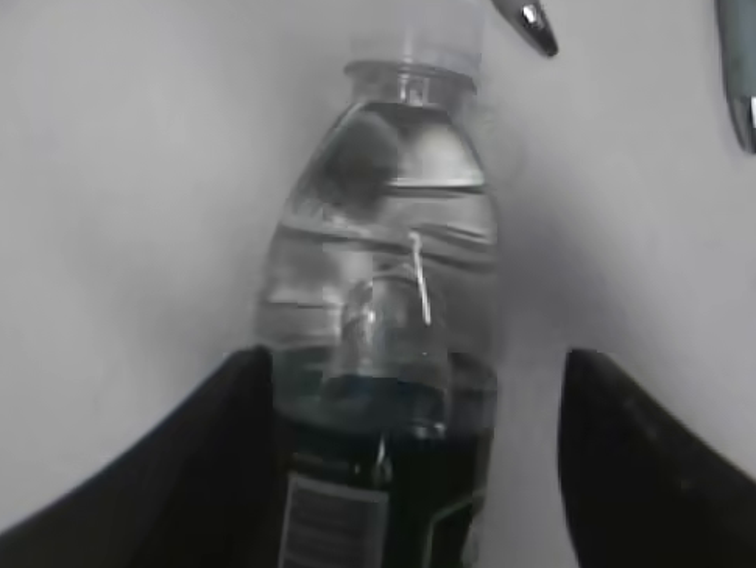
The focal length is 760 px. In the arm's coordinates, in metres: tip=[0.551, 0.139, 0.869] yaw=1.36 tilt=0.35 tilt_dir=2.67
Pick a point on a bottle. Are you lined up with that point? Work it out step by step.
Bottle: pixel (378, 320)
Spot straight below the gripper: (394, 367)
Offset right in the picture ≈ -0.003 m
Offset up in the picture ≈ 0.009 m
Picture right, in the arm's axes = (cos(yaw), sin(yaw)) = (cos(1.36), sin(1.36)) = (0.209, 0.978)
Picture up, in the arm's axes = (-sin(yaw), cos(yaw)) = (-0.978, 0.209)
Move = offset right × picture right + offset up × picture up = -0.003 × (0.209, 0.978) + 0.009 × (-0.978, 0.209) = (-0.009, -0.001) m
Goal = tip + move = (0.551, 0.139) + (-0.009, -0.001) = (0.542, 0.138) m
Length of the move = √((-0.009)² + (-0.001)²) = 0.009 m
Lined up (within 0.02 m)? 0.009 < 0.02, so yes
